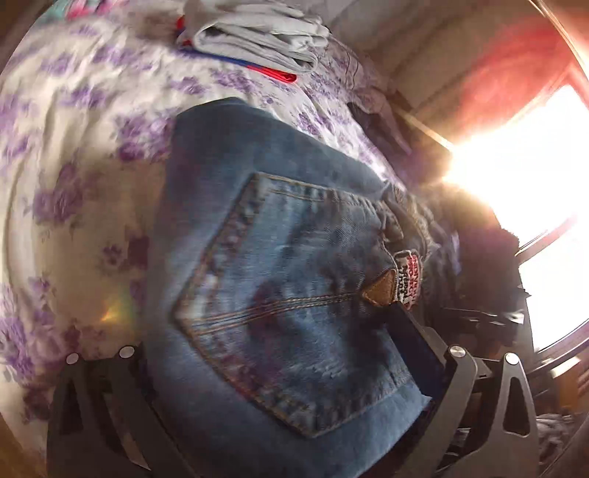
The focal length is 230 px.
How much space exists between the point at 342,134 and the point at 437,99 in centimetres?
60.5

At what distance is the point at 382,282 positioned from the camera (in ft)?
0.376

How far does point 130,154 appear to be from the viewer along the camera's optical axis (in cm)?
10.3

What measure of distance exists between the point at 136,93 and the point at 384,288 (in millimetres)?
229

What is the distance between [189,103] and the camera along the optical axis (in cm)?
15.5

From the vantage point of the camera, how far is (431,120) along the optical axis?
643mm

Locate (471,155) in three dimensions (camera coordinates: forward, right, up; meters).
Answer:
(0.596, 0.655, 0.319)

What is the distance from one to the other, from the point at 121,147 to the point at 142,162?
1.9 cm

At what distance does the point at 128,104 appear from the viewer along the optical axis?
11.2 centimetres

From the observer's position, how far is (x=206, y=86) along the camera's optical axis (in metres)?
0.181

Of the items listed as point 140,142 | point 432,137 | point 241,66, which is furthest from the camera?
point 432,137

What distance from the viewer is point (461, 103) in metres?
0.532

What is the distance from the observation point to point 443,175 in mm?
710

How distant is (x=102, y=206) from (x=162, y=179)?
40 millimetres

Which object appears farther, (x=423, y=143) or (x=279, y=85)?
(x=423, y=143)

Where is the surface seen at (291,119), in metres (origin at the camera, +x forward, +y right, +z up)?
(0.247, -0.002, 0.150)

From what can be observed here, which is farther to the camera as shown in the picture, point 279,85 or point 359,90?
point 359,90
